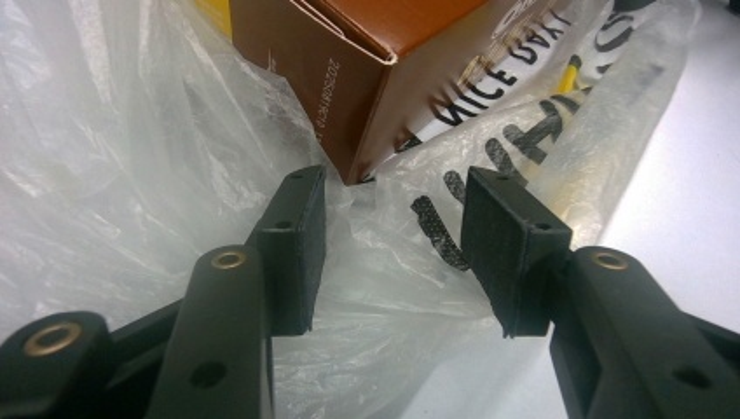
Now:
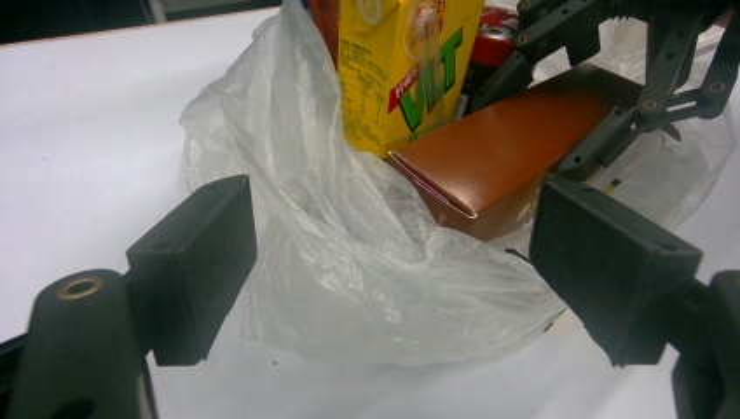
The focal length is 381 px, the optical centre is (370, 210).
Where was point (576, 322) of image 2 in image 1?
hidden
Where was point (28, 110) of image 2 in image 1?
out of view
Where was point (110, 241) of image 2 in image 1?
out of view
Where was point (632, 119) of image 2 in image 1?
moved
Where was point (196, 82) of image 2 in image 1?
out of view
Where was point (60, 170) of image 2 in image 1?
out of view
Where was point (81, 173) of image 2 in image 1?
out of view
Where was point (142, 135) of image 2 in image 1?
out of view
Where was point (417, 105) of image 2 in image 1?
out of view
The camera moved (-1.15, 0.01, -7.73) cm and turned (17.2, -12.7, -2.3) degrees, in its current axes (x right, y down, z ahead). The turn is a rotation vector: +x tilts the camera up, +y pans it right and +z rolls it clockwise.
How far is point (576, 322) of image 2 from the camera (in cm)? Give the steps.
In image 1: hidden, so can't triangulate
Depth by eye ≈ 18.0 cm
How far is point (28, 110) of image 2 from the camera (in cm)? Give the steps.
In image 1: out of view, so can't triangulate
Depth by eye ≈ 25.8 cm
